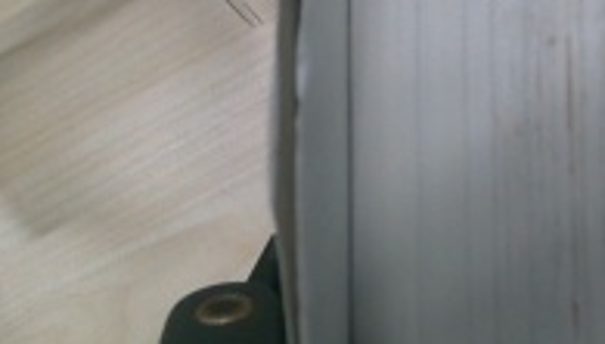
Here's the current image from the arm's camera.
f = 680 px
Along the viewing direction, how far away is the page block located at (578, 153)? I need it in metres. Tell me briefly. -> 0.058 m or so.
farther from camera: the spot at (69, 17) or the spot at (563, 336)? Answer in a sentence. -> My answer is the spot at (69, 17).
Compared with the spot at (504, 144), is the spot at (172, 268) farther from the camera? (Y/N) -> Y
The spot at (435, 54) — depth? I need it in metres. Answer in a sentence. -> Its depth is about 0.062 m.
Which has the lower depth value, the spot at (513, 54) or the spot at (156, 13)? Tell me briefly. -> The spot at (513, 54), I think.
